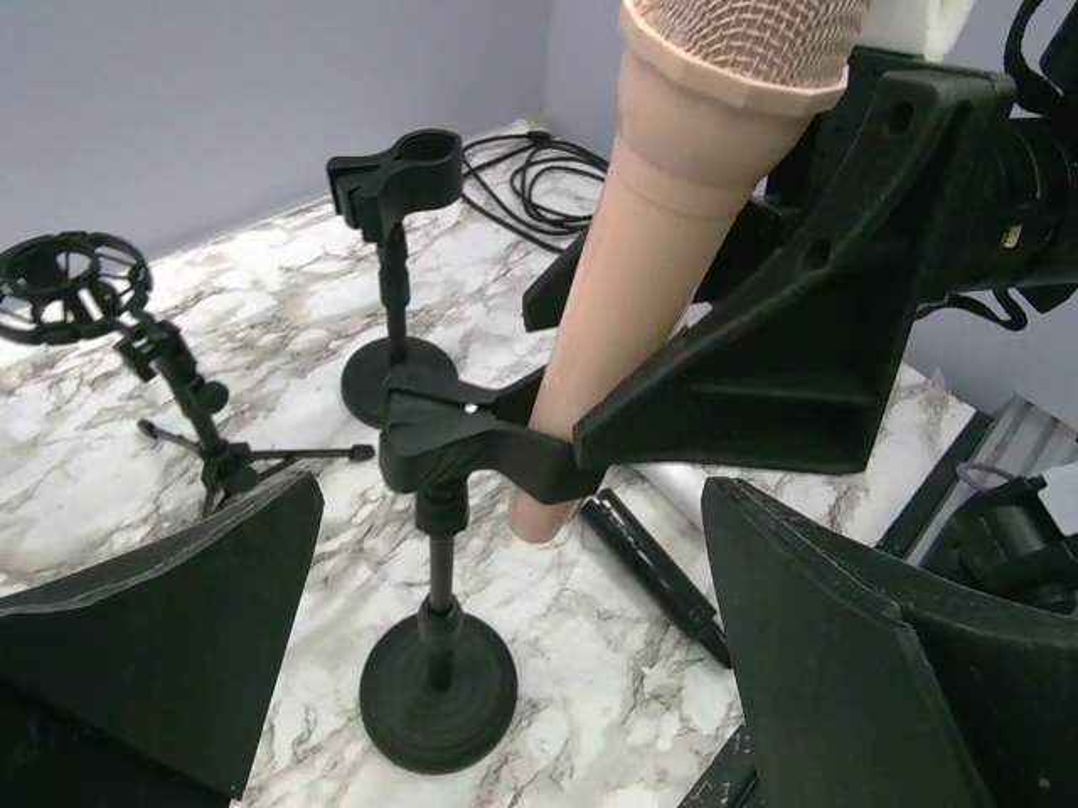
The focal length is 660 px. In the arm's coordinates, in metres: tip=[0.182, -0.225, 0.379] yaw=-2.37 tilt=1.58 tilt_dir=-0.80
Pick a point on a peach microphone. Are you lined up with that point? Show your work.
Peach microphone: pixel (725, 79)
Going straight down, the gripper lands at: (458, 804)
Error right in the image ≈ 0.033 m
Error up in the image ≈ 0.052 m
Image right, in the arm's axes = (cos(yaw), sin(yaw)) = (cos(-2.37), sin(-2.37)) = (-0.717, -0.697)
Image up, in the arm's axes = (-sin(yaw), cos(yaw)) = (0.697, -0.717)
Move = error right × image right + error up × image up = 0.033 × (-0.717, -0.697) + 0.052 × (0.697, -0.717) = (0.013, -0.060) m
Target = tip + move = (0.182, -0.225) + (0.013, -0.060) = (0.195, -0.285) m
Length of the move = √(0.013² + (-0.060)²) = 0.061 m
Lined up (within 0.02 m)? 0.061 ≥ 0.02, so no
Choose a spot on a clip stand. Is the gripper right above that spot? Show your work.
Clip stand: pixel (416, 175)
Going straight down, the gripper lands at: (458, 804)
Error right in the image ≈ -0.065 m
Error up in the image ≈ 0.336 m
Image right, in the arm's axes = (cos(yaw), sin(yaw)) = (cos(-2.37), sin(-2.37)) = (-0.717, -0.697)
Image up, in the arm's axes = (-sin(yaw), cos(yaw)) = (0.697, -0.717)
Move = error right × image right + error up × image up = -0.065 × (-0.717, -0.697) + 0.336 × (0.697, -0.717) = (0.281, -0.196) m
Target = tip + move = (0.182, -0.225) + (0.281, -0.196) = (0.463, -0.421) m
Length of the move = √(0.281² + (-0.196)²) = 0.343 m
Lined up (within 0.02 m)? 0.343 ≥ 0.02, so no
